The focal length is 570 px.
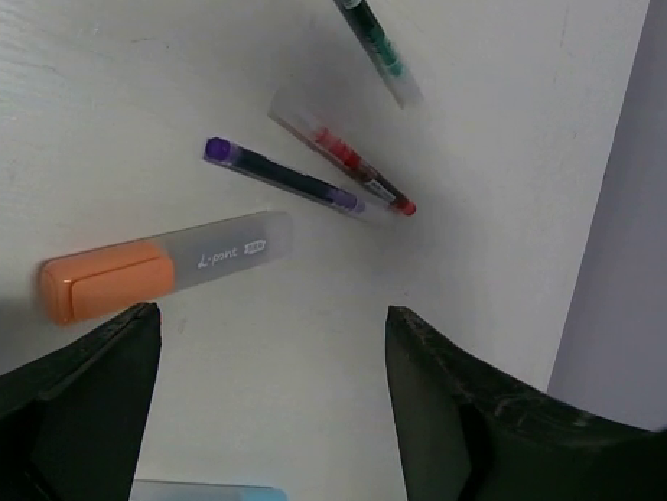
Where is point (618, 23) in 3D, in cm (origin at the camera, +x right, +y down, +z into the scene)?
(32.1, -25.6, 66.1)

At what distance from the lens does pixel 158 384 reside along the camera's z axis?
0.784 feet

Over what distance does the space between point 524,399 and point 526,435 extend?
0.022m

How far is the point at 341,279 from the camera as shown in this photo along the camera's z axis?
330 millimetres

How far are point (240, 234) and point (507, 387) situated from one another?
16.9cm

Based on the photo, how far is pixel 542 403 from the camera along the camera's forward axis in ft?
0.280

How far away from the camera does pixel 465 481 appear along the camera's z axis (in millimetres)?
81

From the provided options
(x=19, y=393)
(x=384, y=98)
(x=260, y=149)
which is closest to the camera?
(x=19, y=393)

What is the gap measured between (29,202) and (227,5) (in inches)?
4.33

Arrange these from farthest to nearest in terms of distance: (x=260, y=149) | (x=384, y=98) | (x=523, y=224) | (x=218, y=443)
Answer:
(x=523, y=224) > (x=384, y=98) > (x=218, y=443) > (x=260, y=149)

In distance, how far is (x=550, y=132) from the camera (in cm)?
55.9

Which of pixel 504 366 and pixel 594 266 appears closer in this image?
pixel 504 366

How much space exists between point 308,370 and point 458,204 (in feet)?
0.599

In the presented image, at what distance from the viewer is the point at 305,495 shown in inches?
13.94

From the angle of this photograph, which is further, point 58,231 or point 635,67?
point 635,67

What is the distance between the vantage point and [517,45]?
1.484ft

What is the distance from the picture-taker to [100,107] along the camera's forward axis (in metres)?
0.190

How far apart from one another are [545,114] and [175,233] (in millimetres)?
417

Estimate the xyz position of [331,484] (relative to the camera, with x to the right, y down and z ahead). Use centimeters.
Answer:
(-0.2, 15.6, 37.6)

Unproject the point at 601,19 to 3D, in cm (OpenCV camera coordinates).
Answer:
(27.6, -23.9, 60.5)

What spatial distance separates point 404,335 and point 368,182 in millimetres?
207

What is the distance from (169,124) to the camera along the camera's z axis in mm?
214

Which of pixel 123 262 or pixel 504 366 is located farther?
pixel 504 366
